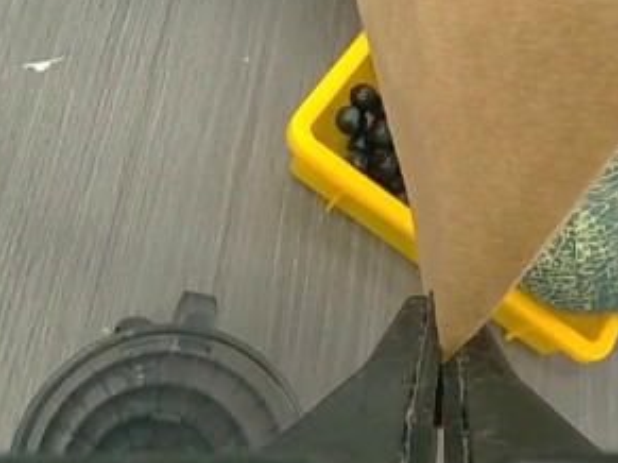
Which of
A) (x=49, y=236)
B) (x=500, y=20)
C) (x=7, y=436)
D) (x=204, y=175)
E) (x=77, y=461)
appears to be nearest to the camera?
(x=77, y=461)

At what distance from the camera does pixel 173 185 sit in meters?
0.531

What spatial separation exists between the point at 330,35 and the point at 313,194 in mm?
126

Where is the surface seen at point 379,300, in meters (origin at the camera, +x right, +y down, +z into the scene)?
(0.046, 0.045, 0.542)

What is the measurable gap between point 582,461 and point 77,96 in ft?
1.738

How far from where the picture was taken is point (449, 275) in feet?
0.385

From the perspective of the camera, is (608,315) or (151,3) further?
(151,3)

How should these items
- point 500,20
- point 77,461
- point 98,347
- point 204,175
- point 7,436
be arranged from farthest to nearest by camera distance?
point 204,175
point 7,436
point 98,347
point 500,20
point 77,461

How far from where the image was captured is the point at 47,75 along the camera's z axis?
53.3 centimetres

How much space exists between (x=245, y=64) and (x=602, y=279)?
278mm

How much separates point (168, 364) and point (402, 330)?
0.226 metres

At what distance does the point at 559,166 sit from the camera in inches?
3.99

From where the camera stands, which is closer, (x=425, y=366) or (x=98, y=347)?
(x=425, y=366)

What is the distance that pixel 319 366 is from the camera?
516mm

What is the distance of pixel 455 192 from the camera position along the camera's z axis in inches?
4.41

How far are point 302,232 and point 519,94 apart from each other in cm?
44.4

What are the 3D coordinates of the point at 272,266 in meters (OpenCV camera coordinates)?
(-0.021, 0.022, 0.530)

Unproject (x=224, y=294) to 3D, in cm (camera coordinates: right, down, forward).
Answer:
(-4.9, 3.7, 51.5)

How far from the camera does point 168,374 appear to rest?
1.118 ft

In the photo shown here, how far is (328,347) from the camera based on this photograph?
0.522m

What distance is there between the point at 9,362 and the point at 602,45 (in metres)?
0.434

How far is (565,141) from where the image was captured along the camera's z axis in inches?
3.91

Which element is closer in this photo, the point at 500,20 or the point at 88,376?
the point at 500,20
